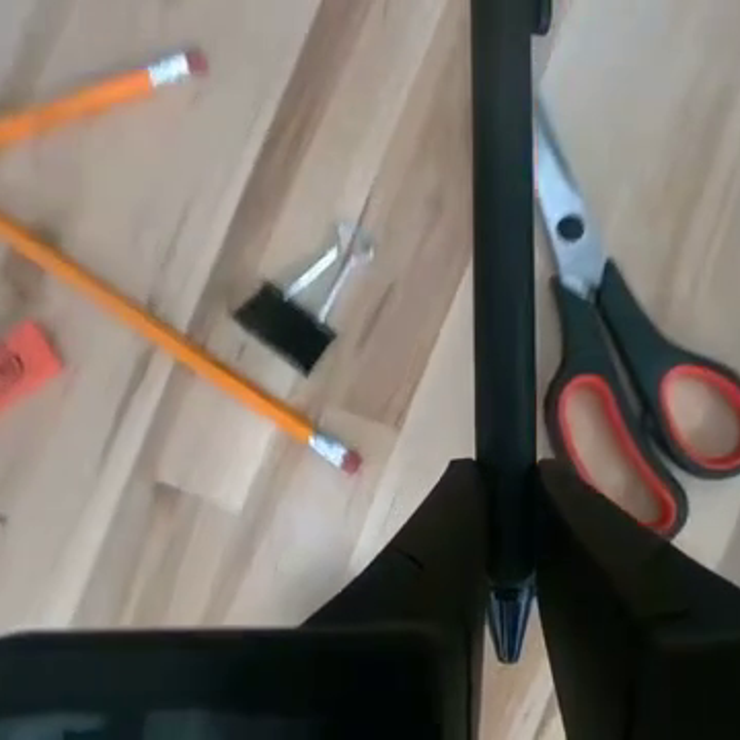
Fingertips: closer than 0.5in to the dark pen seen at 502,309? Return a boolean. false
